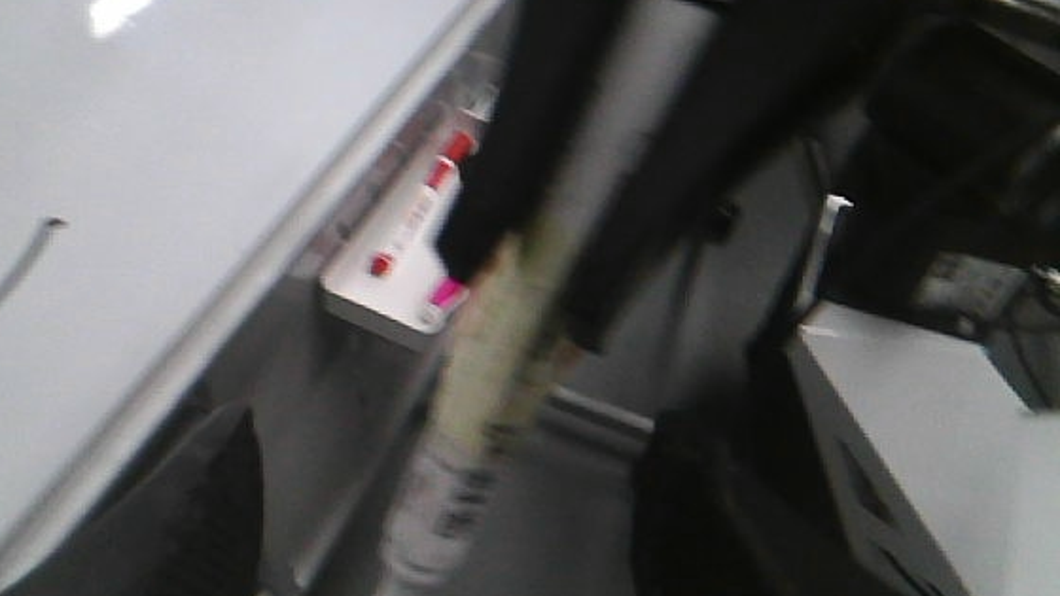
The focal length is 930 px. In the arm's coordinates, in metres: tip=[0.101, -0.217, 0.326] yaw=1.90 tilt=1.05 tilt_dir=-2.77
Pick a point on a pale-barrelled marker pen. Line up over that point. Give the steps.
Pale-barrelled marker pen: at (464, 456)
Spot straight below the gripper: (460, 584)
Error right in the image ≈ 0.001 m
Error up in the image ≈ 0.013 m
Image right, in the arm's axes = (cos(yaw), sin(yaw)) = (cos(1.90), sin(1.90)) = (-0.323, 0.946)
Image up, in the arm's axes = (-sin(yaw), cos(yaw)) = (-0.946, -0.323)
Move = error right × image right + error up × image up = 0.001 × (-0.323, 0.946) + 0.013 × (-0.946, -0.323) = (-0.013, -0.003) m
New position = tip + move = (0.101, -0.217) + (-0.013, -0.003) = (0.088, -0.220) m
Distance to move = √((-0.013)² + (-0.003)²) = 0.013 m
Lined up to begin with (within 0.02 m)? 0.013 < 0.02, so yes
